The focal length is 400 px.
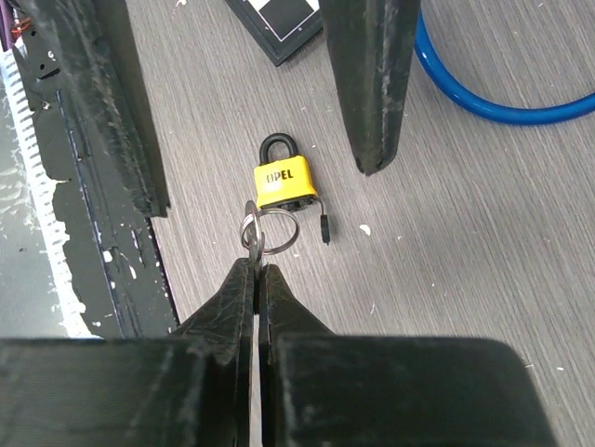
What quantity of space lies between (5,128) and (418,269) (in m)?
0.46

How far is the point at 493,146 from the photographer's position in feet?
1.04

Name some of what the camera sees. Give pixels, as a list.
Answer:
- small silver key (253, 234)

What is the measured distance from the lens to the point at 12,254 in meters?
0.42

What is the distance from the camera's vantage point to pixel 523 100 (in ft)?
1.03

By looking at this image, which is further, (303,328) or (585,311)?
(585,311)

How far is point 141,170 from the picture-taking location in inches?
3.21

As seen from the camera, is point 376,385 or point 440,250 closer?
point 376,385

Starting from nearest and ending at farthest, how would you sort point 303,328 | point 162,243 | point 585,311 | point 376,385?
point 376,385
point 303,328
point 585,311
point 162,243

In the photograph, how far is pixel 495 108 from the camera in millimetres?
305

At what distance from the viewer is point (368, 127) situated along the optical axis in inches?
3.55

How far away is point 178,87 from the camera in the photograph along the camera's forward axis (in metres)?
0.38

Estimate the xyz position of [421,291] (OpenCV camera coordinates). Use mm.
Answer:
(98, 54, 328)

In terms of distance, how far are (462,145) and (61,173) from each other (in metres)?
0.39

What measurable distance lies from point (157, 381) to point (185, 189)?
36.0cm

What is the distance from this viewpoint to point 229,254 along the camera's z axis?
36.5cm

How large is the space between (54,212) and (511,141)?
1.419 ft

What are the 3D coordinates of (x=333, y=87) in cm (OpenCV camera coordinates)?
(3.0, -11.6, 34.6)
